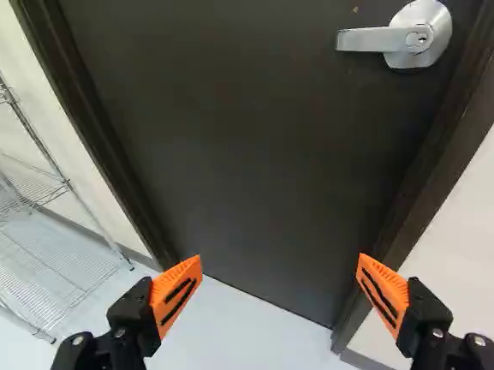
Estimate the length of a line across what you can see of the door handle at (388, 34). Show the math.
Real size ≈ 15.2 cm
Endpoints: (337, 34), (451, 34)
Size in pixels = 451 - 337 = 114 px
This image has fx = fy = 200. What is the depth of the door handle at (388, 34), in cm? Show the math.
Distance = focal length * real size / size in pixels = 200 * 15.2 / 114 = 26.7 cm
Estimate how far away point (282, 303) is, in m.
0.97
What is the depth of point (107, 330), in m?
0.95
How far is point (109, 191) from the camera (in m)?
0.83
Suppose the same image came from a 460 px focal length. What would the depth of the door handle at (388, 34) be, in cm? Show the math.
Distance = focal length * real size / size in pixels = 460 * 15.2 / 114 = 61.3 cm
